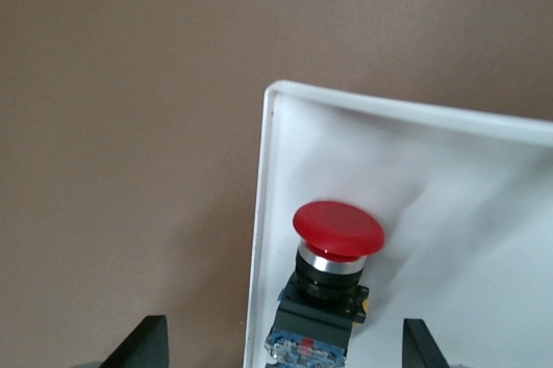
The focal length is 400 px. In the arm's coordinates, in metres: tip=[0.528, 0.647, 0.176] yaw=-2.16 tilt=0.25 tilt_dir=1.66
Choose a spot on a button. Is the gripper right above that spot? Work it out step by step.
Button: pixel (328, 290)
Going straight down, the gripper lands at: (293, 315)
Gap right in the image ≈ 0.014 m
Gap up in the image ≈ 0.010 m
Image right, in the arm's axes = (cos(yaw), sin(yaw)) = (cos(-2.16), sin(-2.16)) = (-0.556, -0.831)
Image up, in the arm's axes = (-sin(yaw), cos(yaw)) = (0.831, -0.556)
Move = gap right × image right + gap up × image up = 0.014 × (-0.556, -0.831) + 0.010 × (0.831, -0.556) = (0.001, -0.017) m
Target = tip + move = (0.528, 0.647) + (0.001, -0.017) = (0.529, 0.630) m
Distance to move = √(0.001² + (-0.017)²) = 0.017 m
Lined up (within 0.02 m)? 0.017 < 0.02, so yes
